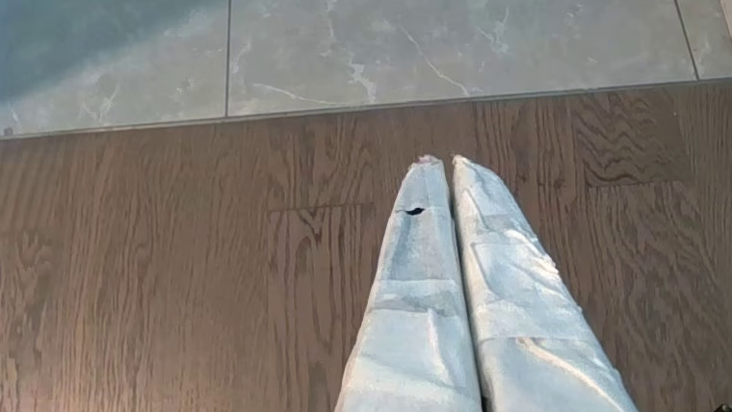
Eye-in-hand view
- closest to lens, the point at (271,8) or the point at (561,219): the point at (561,219)
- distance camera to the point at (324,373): 68.7 centimeters
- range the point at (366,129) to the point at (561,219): 26.4 centimeters
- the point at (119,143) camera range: 80.6 centimeters
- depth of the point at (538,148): 76.9 centimeters
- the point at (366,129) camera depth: 79.4 centimeters
